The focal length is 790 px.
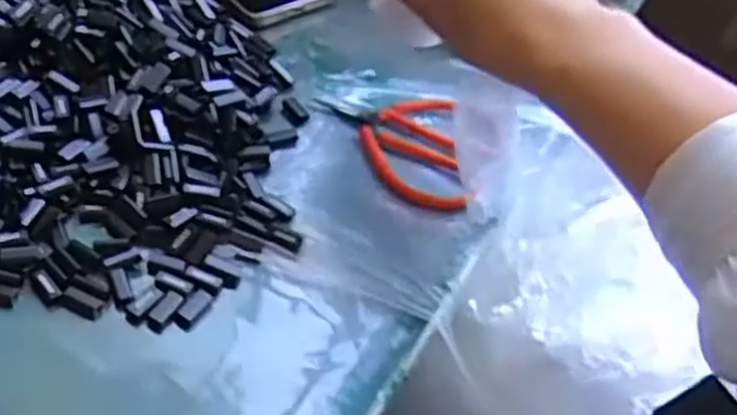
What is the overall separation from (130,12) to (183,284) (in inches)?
7.50

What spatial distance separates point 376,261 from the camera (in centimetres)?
42.5

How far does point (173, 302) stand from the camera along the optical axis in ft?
1.23

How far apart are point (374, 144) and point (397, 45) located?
0.338ft

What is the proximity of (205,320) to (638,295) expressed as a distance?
20.9 cm

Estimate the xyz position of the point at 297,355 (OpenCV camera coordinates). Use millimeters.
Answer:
(-34, 70, 374)

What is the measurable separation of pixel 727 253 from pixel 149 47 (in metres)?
0.32

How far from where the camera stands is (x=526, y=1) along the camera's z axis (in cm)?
38.0

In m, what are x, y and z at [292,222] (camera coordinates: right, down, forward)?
(-0.042, 0.008, 0.429)

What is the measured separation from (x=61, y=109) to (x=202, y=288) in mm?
140

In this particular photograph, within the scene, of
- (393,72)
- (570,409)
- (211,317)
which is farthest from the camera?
(393,72)

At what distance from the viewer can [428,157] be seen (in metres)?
0.48

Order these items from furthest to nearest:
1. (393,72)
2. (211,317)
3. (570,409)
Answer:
(393,72) > (570,409) > (211,317)

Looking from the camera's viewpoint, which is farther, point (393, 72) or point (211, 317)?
point (393, 72)

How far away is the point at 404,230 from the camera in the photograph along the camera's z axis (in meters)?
0.45

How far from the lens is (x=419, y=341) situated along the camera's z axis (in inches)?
15.82

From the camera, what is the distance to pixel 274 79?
1.651 ft

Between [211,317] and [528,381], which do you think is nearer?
[211,317]

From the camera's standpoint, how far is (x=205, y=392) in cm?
35.3

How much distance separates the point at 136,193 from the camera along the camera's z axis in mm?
410

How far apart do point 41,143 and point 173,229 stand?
9.6 centimetres

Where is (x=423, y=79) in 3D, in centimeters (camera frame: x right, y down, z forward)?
(3.1, -8.0, 53.1)
